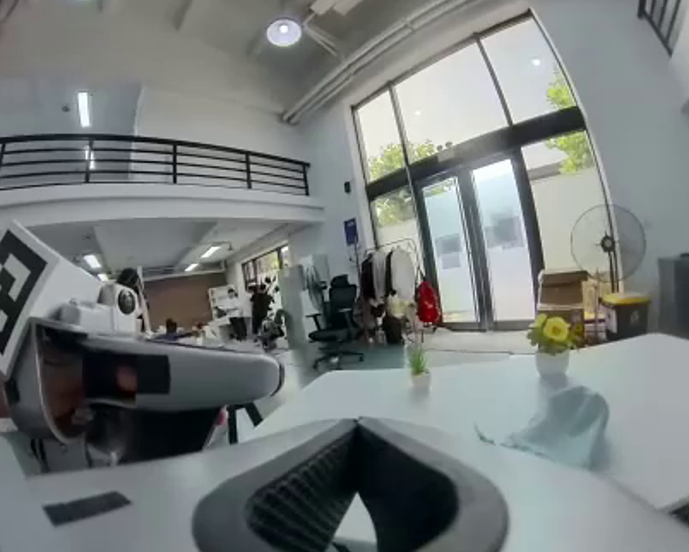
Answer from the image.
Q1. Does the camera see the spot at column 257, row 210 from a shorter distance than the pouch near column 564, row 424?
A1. Nope.

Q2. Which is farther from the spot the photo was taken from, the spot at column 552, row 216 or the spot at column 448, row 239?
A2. The spot at column 448, row 239.

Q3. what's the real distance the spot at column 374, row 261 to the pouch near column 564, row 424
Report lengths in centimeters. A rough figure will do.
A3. 374 cm.

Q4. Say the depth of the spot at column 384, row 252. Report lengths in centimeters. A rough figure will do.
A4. 399 cm.

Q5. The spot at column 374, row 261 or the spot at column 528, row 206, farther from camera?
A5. The spot at column 374, row 261.

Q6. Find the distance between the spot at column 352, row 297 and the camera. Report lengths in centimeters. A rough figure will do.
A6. 333 cm.

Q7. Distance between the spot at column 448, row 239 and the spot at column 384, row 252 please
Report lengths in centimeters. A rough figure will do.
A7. 100 cm.

